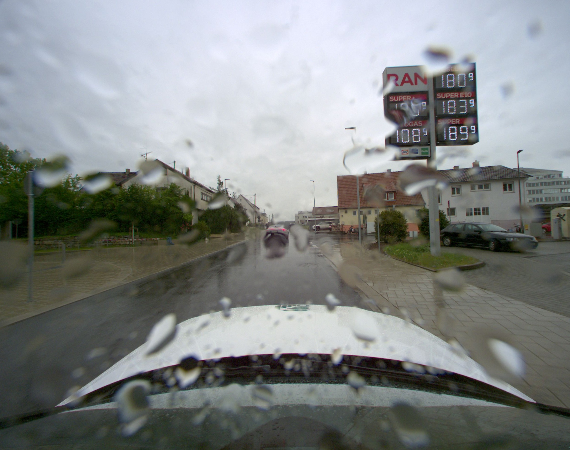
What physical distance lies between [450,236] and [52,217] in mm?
35017

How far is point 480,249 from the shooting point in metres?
10.9

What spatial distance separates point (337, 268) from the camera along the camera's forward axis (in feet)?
23.9

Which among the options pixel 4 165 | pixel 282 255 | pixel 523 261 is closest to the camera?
pixel 523 261

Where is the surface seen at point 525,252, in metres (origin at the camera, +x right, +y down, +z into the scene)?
(10.63, 1.28, 9.59)

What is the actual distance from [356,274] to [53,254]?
28481mm

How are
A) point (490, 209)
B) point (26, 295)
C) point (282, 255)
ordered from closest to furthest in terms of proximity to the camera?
1. point (26, 295)
2. point (282, 255)
3. point (490, 209)

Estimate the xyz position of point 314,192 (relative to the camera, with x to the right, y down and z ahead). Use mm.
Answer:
(3896, -4653, 32500)

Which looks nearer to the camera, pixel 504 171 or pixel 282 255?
pixel 282 255

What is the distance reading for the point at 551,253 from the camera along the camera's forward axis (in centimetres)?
887

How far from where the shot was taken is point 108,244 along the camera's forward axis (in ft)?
66.6

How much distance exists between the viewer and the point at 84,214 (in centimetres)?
2194

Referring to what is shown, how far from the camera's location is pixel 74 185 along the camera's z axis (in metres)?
21.9

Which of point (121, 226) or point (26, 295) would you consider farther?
point (121, 226)

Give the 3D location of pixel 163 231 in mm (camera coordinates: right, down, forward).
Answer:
(-12793, 808, 21799)

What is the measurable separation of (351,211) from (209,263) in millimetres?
21320

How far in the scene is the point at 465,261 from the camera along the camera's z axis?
6683 mm

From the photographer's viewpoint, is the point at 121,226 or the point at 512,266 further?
the point at 121,226

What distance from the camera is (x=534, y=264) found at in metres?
6.72

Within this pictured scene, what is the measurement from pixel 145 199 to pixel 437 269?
22.4 m

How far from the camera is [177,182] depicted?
2631 cm

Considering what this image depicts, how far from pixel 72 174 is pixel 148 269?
2390cm

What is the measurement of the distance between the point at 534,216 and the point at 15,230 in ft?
198
